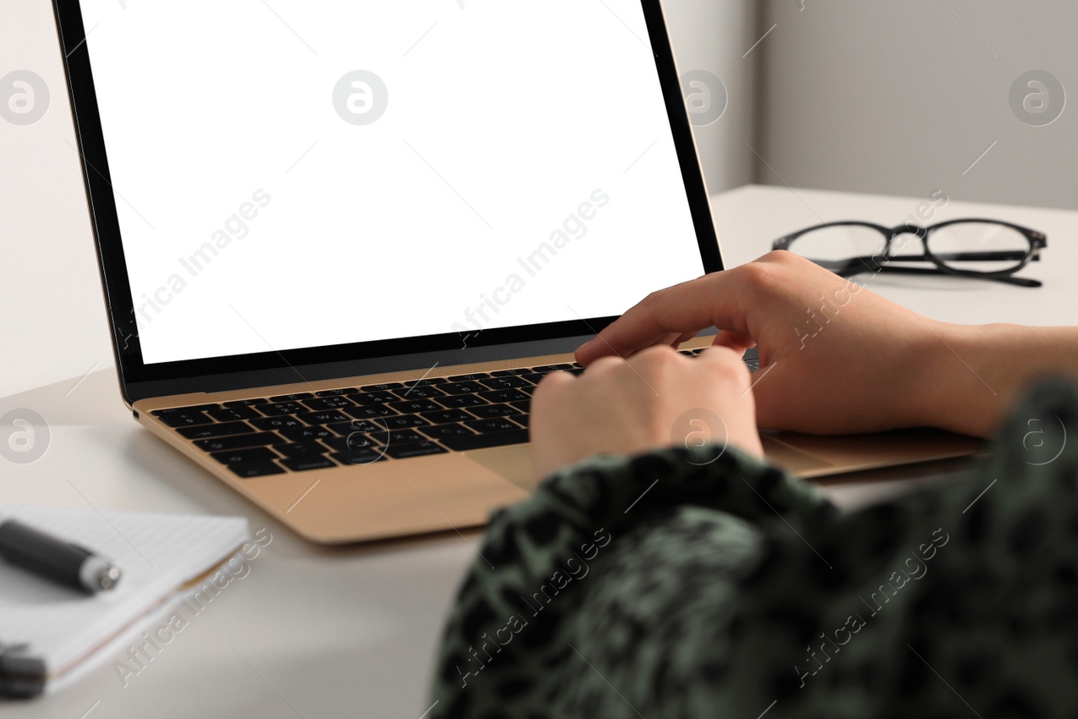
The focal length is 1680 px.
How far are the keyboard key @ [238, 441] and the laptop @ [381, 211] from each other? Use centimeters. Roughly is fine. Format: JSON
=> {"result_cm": 17}
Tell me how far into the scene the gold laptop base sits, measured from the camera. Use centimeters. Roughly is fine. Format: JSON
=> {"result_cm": 62}
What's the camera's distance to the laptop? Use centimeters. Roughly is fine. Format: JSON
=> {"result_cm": 79}
